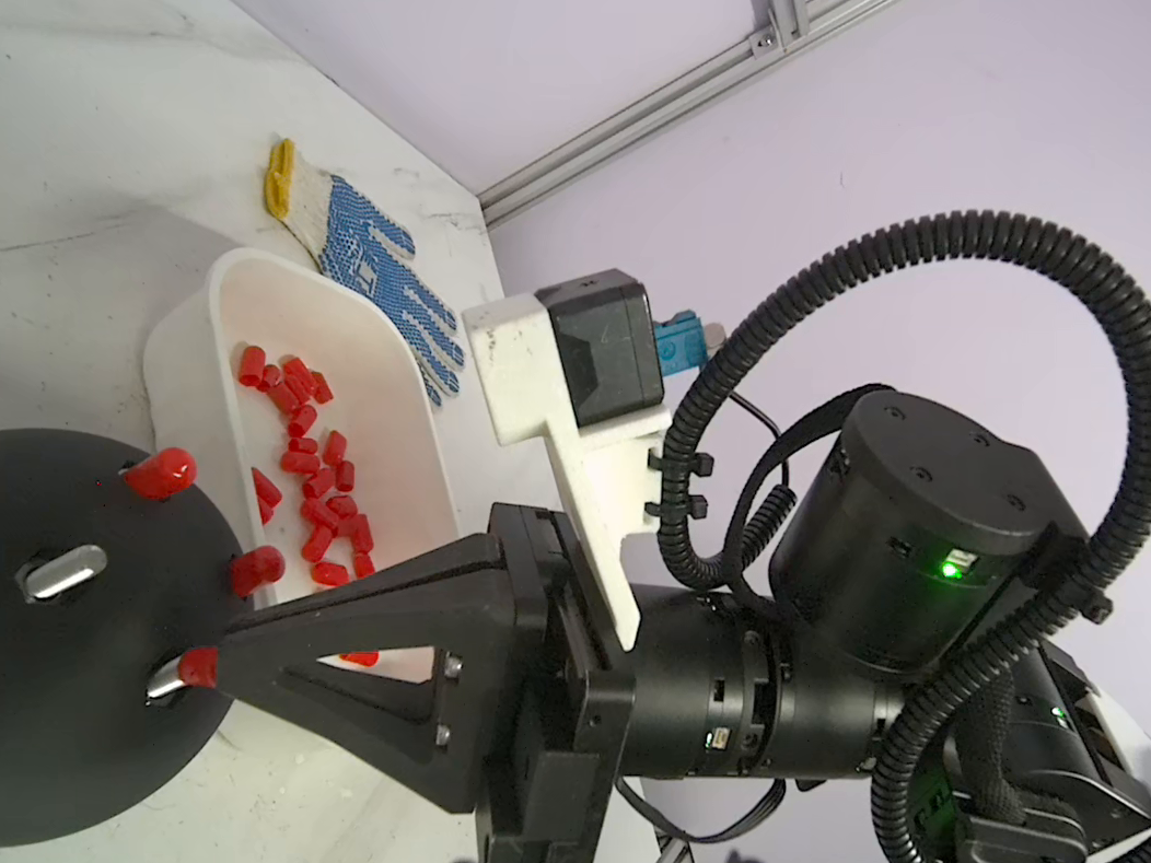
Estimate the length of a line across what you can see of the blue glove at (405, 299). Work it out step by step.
Actual span ≈ 16.9 cm
Endpoints: (329, 206), (461, 369)
Apparent span = √((461 − 329)² + (369 − 206)²) = 210 px
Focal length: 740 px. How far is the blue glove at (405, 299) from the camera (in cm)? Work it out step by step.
Depth = focal length × actual span / apparent span = 740 × 16.9 / 210 = 59.6 cm
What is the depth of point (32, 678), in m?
0.190
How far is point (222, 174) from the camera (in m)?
0.473
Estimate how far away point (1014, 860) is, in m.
0.232
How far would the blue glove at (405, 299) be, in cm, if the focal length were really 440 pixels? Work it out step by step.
Depth = focal length × actual span / apparent span = 440 × 16.9 / 210 = 35.4 cm
